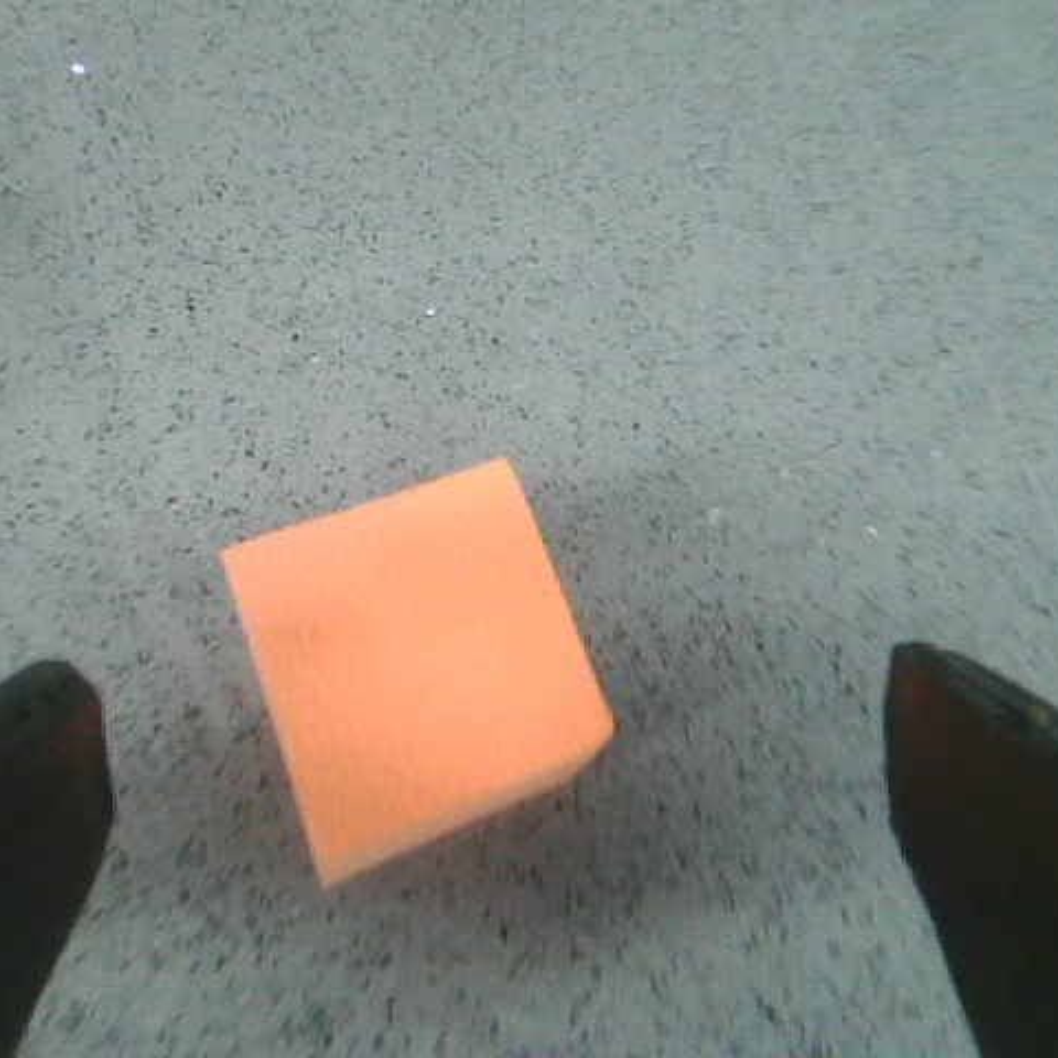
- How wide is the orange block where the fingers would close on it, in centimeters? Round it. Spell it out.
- Six centimetres
